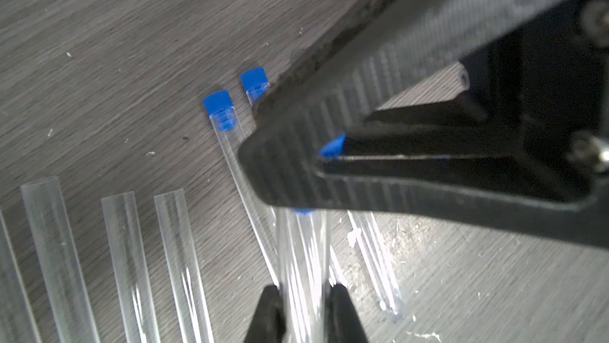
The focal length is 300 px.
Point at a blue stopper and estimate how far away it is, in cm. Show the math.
Position in the image: (216, 101)
Edges: (213, 93), (228, 129)
Size in the image = sqrt((228 - 213)^2 + (129 - 93)^2) = 39 px
True size: about 2.1 cm
Distance from the camera = focal length * true size / size in the image = 300 * 2.1 / 39 = 16.2 cm
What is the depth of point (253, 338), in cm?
7.4
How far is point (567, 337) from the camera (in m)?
0.217
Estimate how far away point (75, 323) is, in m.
0.158
